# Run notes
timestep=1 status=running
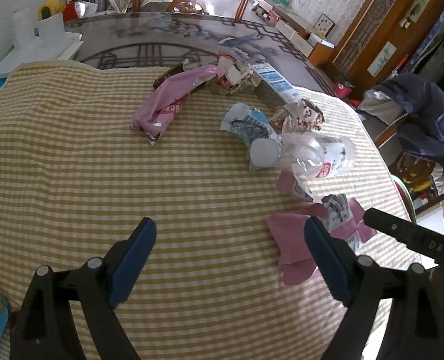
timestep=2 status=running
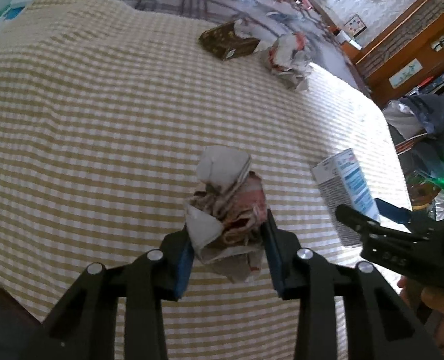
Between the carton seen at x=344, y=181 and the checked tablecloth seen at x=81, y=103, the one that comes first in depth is the checked tablecloth.
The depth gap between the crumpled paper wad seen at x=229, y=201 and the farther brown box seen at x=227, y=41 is 12.6 cm.
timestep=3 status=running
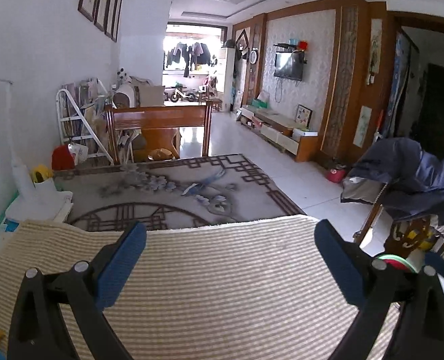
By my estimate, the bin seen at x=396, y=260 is 43.4 cm from the camera.
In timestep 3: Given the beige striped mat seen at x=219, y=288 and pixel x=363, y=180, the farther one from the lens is pixel x=363, y=180.
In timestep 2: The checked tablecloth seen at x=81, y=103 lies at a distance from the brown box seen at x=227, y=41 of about 19.5 cm.
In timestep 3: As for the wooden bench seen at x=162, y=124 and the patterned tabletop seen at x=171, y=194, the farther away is the wooden bench.
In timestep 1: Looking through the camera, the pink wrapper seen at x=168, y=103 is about 24.2 cm away.
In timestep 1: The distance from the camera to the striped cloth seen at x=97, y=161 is 21.5 cm.
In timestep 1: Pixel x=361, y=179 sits 31.8 cm from the camera.
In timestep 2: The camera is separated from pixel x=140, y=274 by 6.9 cm.
